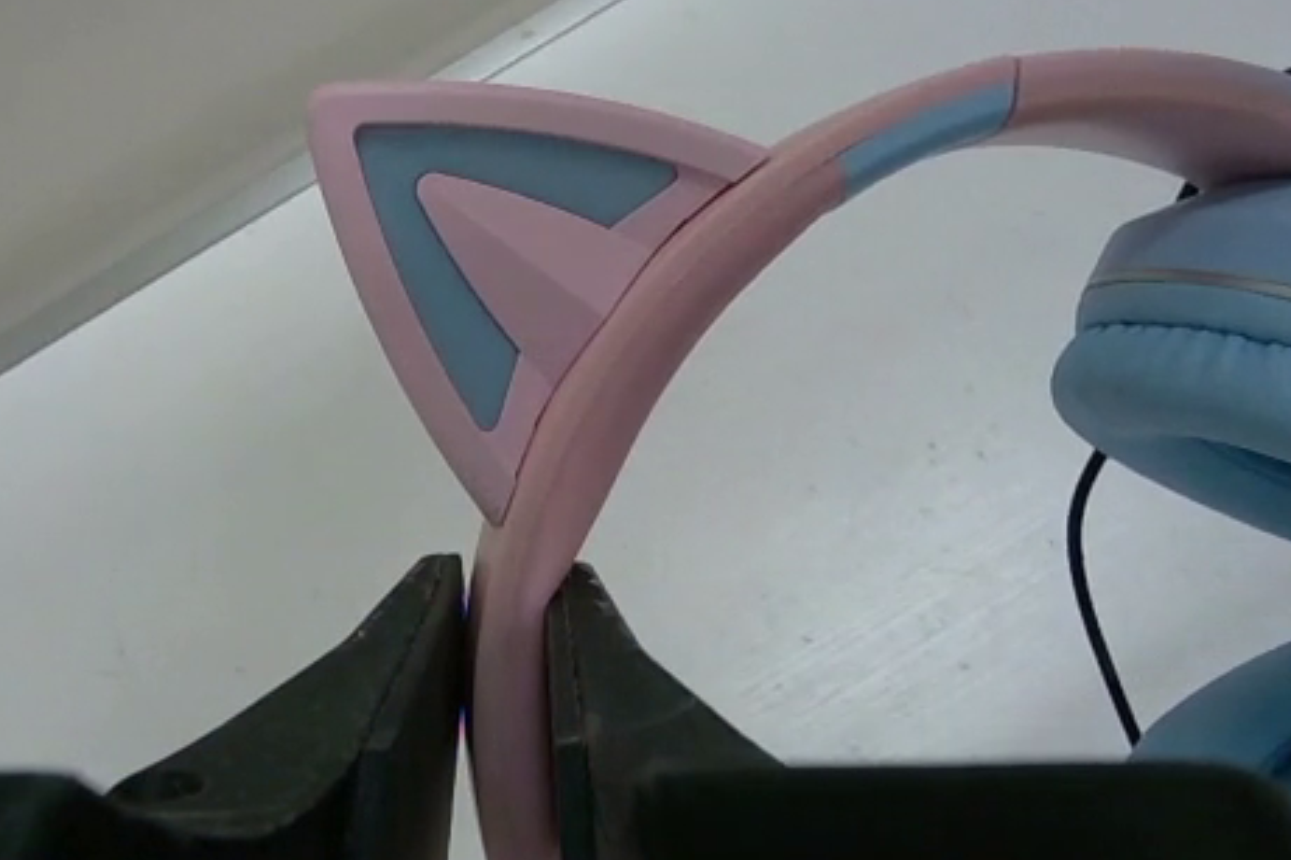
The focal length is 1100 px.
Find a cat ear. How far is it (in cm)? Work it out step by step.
Position in the image: (499, 211)
Opposite edges: (312, 105), (604, 317)
Apparent size = sqrt((604 - 312)^2 + (317 - 105)^2) = 361 px
Actual size ≈ 4.1 cm
Distance = focal length * actual size / apparent size = 1100 * 4.1 / 361 = 12.5 cm
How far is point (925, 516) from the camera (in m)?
0.434
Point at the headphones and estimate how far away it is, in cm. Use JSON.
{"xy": [544, 245], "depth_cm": 12.8}
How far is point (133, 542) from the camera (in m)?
0.498
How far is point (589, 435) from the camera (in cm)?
12.8
